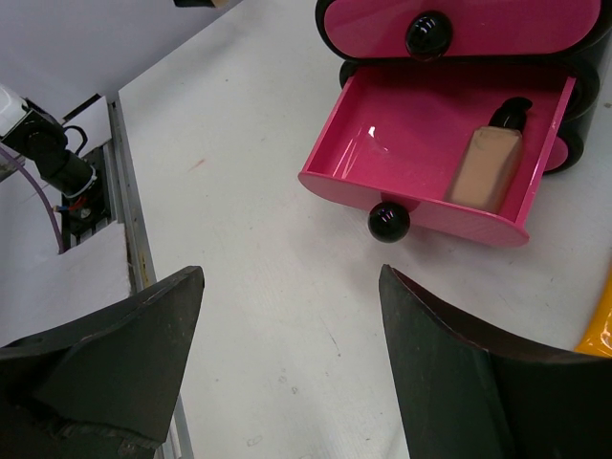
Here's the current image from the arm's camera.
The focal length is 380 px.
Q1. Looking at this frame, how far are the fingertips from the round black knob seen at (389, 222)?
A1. About 134 mm from the round black knob seen at (389, 222).

